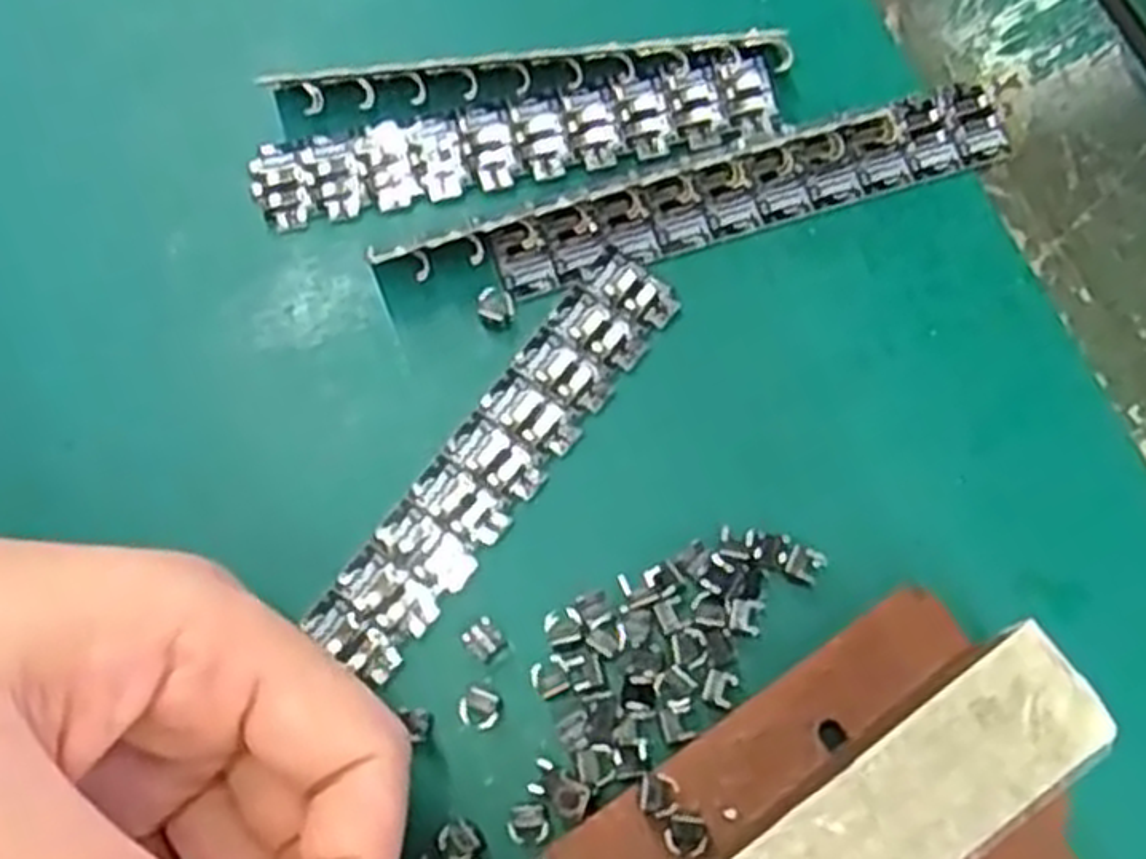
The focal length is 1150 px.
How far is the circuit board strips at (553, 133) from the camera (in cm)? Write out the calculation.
Endpoints: (248, 164), (793, 60)
Actual size: about 11.5 cm
Size in the image = sqrt((793 - 248)^2 + (164 - 60)^2) = 555 px
Distance from the camera = focal length * actual size / size in the image = 1150 * 11.5 / 555 = 23.8 cm
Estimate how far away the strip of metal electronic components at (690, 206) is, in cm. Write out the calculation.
Endpoints: (380, 287), (993, 105)
Actual size: about 13.1 cm
Size in the image = sqrt((993 - 380)^2 + (287 - 105)^2) = 639 px
Distance from the camera = focal length * actual size / size in the image = 1150 * 13.1 / 639 = 23.6 cm
